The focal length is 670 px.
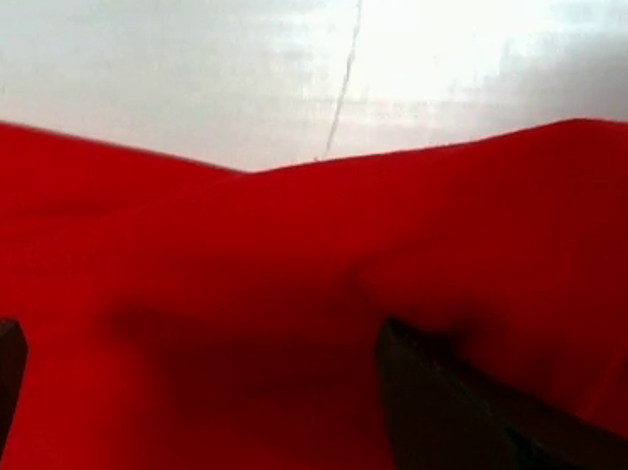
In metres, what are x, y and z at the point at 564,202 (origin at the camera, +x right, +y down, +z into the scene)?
(0.046, -0.006, 0.130)

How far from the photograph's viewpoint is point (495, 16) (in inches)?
5.36

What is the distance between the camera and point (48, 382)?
0.17 meters

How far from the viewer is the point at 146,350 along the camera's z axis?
164 millimetres

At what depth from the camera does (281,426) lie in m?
0.16

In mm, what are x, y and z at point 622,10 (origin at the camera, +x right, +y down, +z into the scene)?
(55, -41, 129)

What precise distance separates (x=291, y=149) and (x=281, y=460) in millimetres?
74

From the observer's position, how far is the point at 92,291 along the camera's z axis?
0.16 metres

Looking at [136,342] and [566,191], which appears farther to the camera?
[136,342]

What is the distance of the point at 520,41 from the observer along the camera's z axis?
0.14 m

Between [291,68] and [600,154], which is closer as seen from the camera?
[600,154]

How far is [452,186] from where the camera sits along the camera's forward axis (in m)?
0.14

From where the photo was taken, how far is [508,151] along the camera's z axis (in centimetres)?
13.4

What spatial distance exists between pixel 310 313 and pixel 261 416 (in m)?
0.03

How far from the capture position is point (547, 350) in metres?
0.13

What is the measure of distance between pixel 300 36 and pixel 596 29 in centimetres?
5.9

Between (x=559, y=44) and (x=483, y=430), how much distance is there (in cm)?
7.8

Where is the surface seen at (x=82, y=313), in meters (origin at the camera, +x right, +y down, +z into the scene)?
(-0.061, 0.021, 0.167)

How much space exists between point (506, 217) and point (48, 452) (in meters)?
0.14

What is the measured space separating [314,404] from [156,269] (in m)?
0.05
